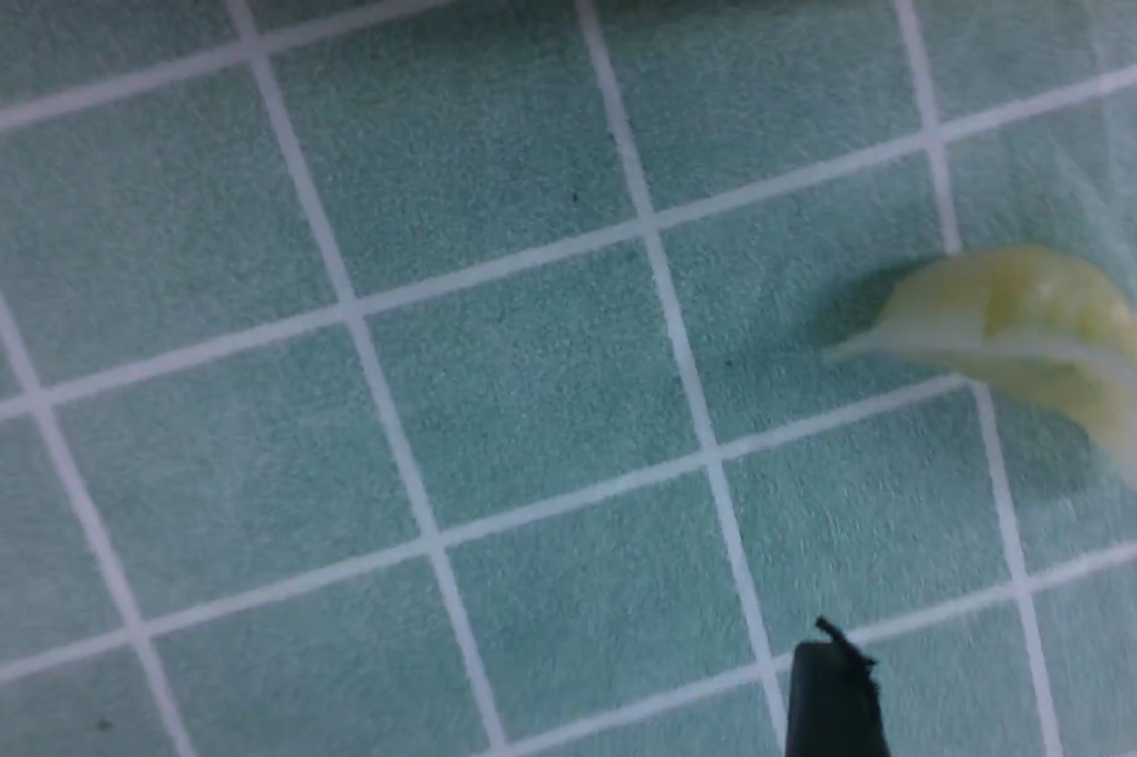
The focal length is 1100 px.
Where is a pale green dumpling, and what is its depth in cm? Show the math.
Pixel: (1008, 314)
Edges: (1005, 393), (1066, 255)
Apparent size = √((1066 − 1005)² + (393 − 255)²) = 151 px
Actual size ≈ 2.5 cm
Distance from the camera = focal length × actual size / apparent size = 1100 × 2.5 / 151 = 18.2 cm
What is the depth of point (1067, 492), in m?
0.20
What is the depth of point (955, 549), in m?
0.20
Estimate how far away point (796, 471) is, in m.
0.19
